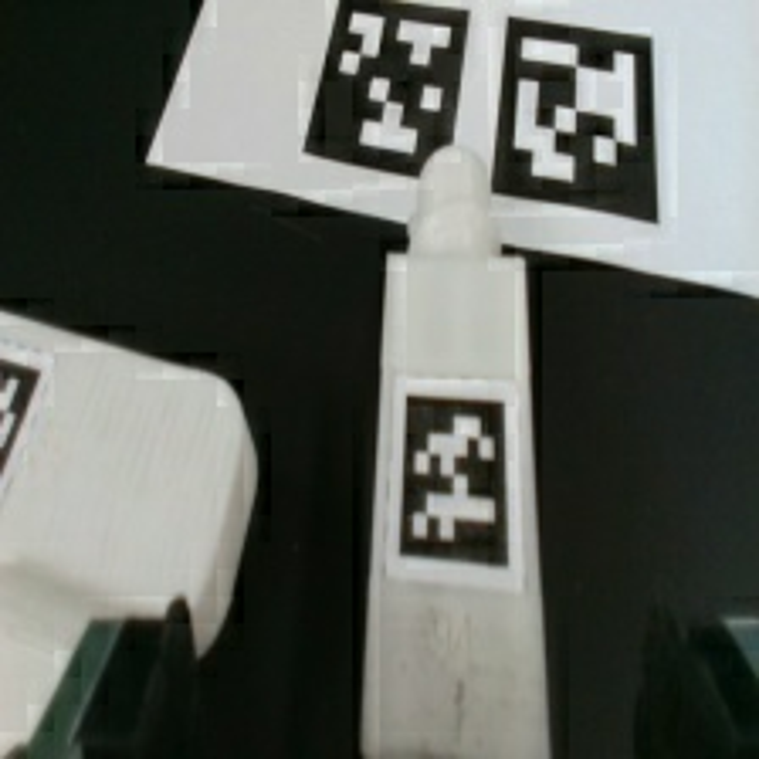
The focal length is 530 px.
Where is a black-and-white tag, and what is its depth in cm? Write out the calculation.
Pixel: (574, 127)
Edges: (503, 111), (651, 125)
Size in pixels = sqrt((651 - 503)**2 + (125 - 111)**2) = 149 px
Actual size ~ 4.5 cm
Distance from the camera = focal length * actual size / size in pixels = 530 * 4.5 / 149 = 16.0 cm
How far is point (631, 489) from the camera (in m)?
0.13
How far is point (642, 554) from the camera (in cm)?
12.5
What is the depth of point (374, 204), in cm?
16.5
